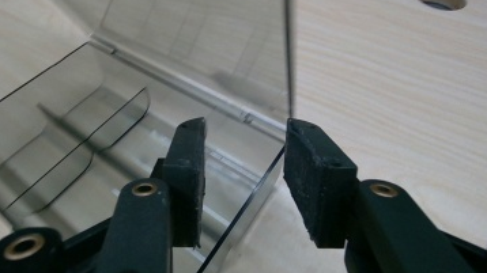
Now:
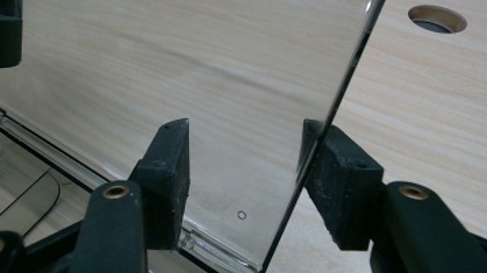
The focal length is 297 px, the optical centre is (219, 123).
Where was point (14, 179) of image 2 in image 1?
[111, 99]
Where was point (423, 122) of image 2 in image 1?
[416, 74]
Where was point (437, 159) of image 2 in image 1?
[422, 98]
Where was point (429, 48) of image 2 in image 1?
[430, 21]
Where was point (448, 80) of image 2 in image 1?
[441, 45]
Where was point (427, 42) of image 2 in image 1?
[429, 17]
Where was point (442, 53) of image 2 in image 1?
[441, 25]
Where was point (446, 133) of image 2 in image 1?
[433, 82]
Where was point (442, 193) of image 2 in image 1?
[422, 119]
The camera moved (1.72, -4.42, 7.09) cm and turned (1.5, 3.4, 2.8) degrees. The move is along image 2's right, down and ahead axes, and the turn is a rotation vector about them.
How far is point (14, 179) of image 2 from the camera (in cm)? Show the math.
Match in image 1: (111, 99)
Lens distortion: small
With the camera's turn undone = (111, 99) rotated by (-1.5, -3.4, -2.8) degrees = (90, 112)
Disparity in x = 90 - 14 = 76 px
Pixels from centre = 90 - 219 = -129 px
Depth = (focal length * move right - pixels from centre * move ahead) / disparity = (297 * 1.72 - (-129) * 7.09) / 76 = (510.84 - (-914.61)) / 76 = 1425.45 / 76 = 18.8 cm
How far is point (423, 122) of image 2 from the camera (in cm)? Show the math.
Match in image 1: (416, 74)
Lens distortion: small
With the camera's turn undone = (416, 74) rotated by (-1.5, -3.4, -2.8) degrees = (389, 75)
Disparity in y = 75 - 122 = -47 px
Pixels from centre = 75 - 123 = -48 px
Depth = (focal length * move down - pixels from centre * move ahead) / disparity = (297 * (-4.42) - (-48) * 7.09) / (-47) = (-1312.74 - (-340.32)) / (-47) = -972.42 / (-47) = 20.7 cm
